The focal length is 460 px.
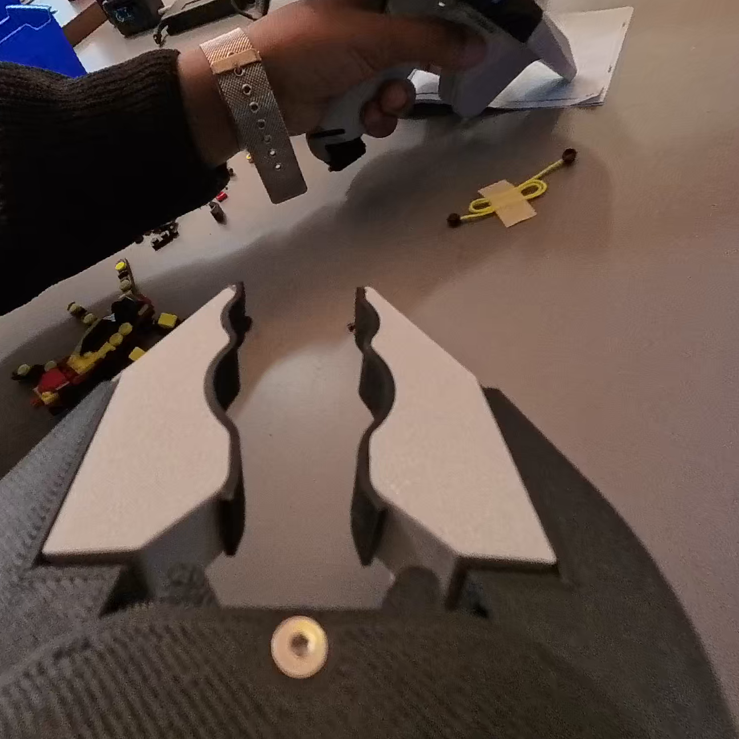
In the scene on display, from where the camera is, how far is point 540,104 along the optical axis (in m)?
0.28

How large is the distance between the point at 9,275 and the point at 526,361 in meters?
0.28

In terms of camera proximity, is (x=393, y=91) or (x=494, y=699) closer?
(x=494, y=699)

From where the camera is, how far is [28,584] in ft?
0.18

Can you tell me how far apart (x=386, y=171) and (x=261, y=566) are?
0.782ft

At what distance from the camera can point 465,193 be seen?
264mm

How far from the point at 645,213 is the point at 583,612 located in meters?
0.22

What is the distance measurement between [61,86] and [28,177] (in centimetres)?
5.3

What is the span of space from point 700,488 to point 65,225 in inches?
11.91

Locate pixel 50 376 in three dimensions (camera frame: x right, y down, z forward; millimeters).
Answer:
(-184, 4, 241)

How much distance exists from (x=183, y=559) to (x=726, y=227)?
9.67 inches

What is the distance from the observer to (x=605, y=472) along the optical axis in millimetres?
178

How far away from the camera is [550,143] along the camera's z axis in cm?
26.7

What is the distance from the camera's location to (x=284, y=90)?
0.745 feet

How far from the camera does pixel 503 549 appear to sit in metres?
0.07

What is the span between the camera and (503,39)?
0.24 m

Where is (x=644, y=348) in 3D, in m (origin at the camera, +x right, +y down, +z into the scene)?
(0.104, -0.010, 0.197)

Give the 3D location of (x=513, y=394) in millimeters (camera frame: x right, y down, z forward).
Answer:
(56, 9, 199)

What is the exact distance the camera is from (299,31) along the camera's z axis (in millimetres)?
213
